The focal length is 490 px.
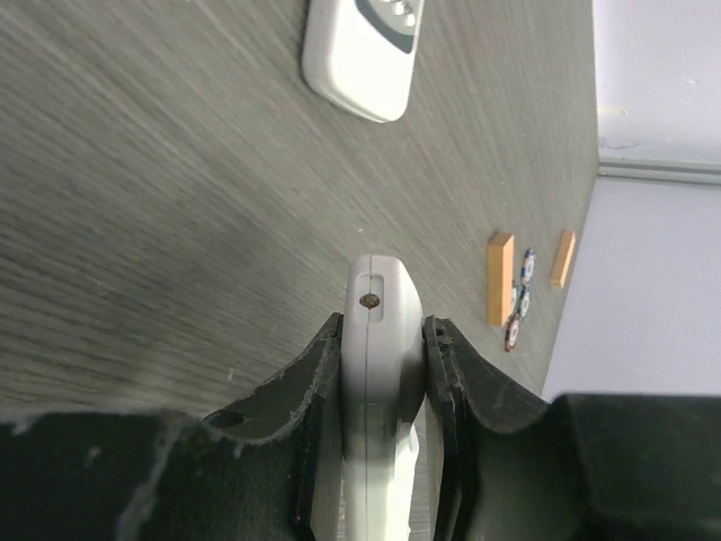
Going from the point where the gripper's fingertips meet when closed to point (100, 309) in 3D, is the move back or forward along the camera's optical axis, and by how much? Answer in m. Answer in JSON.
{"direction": "back", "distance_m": 0.023}

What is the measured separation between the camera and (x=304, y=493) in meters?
0.061

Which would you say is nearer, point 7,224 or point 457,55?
point 7,224

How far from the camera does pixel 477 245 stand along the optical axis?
1.145 ft

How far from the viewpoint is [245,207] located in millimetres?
159

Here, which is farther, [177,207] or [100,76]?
[177,207]

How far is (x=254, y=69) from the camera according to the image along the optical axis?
0.501ft

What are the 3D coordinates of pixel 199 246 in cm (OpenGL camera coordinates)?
(-4.7, 0.7, -14.8)

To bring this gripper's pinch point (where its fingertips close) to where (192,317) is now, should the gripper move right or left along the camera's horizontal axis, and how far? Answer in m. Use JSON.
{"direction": "left", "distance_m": 0.060}

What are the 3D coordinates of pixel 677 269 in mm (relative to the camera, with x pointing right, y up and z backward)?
(503, 1, -728)

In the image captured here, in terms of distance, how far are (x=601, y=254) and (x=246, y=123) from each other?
775 millimetres

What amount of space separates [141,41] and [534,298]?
1.626 ft

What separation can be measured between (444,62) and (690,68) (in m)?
0.553

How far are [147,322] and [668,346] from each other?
76.5cm

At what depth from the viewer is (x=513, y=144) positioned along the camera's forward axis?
382mm

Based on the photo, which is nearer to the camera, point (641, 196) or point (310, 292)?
point (310, 292)

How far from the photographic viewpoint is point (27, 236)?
0.110m

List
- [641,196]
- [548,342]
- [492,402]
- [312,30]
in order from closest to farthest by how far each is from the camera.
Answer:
[492,402], [312,30], [548,342], [641,196]

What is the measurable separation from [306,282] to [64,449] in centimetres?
15.8

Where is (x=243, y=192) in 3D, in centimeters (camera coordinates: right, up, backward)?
(-3.6, 2.5, -15.8)

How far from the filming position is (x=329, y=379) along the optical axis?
3.86 inches

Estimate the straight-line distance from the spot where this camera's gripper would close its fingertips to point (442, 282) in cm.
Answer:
16.4

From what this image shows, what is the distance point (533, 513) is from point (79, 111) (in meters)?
0.120

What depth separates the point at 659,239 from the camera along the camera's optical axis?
75.8cm

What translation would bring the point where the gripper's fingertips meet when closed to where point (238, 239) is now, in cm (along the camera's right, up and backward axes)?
(-4.8, 2.9, -1.0)

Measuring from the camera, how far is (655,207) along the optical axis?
0.784m

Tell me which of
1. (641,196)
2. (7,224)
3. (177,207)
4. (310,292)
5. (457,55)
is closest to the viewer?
(7,224)
